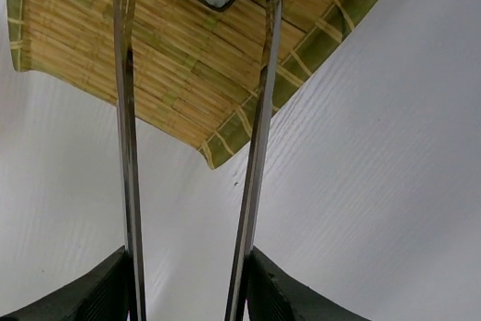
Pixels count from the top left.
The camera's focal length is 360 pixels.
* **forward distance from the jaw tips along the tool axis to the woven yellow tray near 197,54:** 0.099 metres
